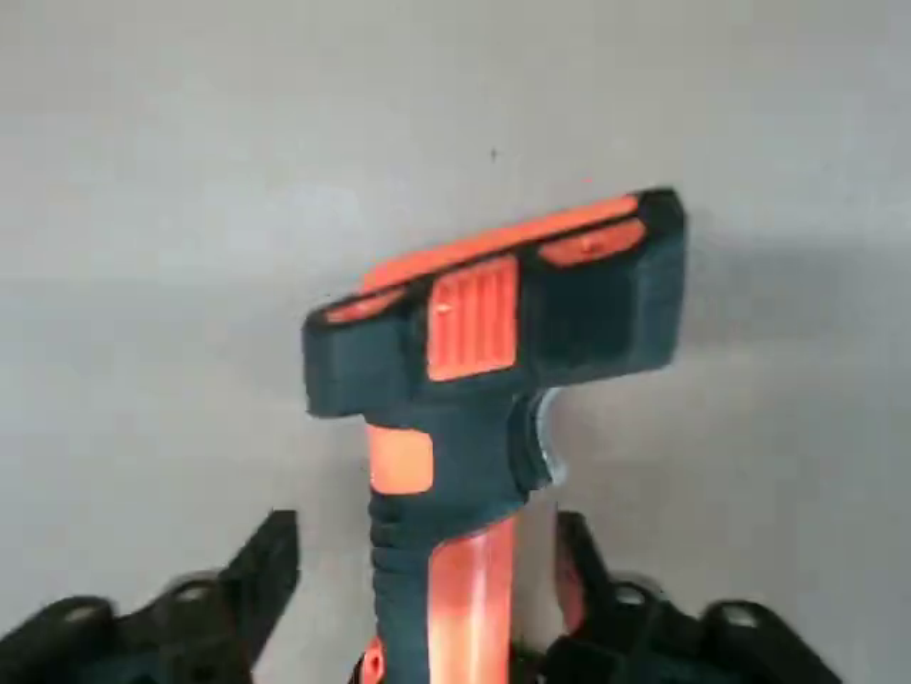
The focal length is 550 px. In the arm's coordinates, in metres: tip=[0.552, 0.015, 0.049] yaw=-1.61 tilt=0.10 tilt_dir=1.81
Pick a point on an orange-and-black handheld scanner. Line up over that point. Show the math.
Orange-and-black handheld scanner: at (491, 321)
Going straight down, the gripper lands at: (429, 527)
Error right in the picture ≈ 0.018 m
Error up in the picture ≈ 0.061 m
Picture right, in the arm's axes = (cos(yaw), sin(yaw)) = (cos(-1.61), sin(-1.61)) = (-0.039, -0.999)
Picture up, in the arm's axes = (-sin(yaw), cos(yaw)) = (0.999, -0.039)
Move = error right × picture right + error up × picture up = 0.018 × (-0.039, -0.999) + 0.061 × (0.999, -0.039) = (0.060, -0.020) m
New position = tip + move = (0.552, 0.015) + (0.060, -0.020) = (0.612, -0.005) m
Distance to move = √(0.060² + (-0.020)²) = 0.063 m
Lined up before the move (within 0.02 m)? 0.063 ≥ 0.02, so no
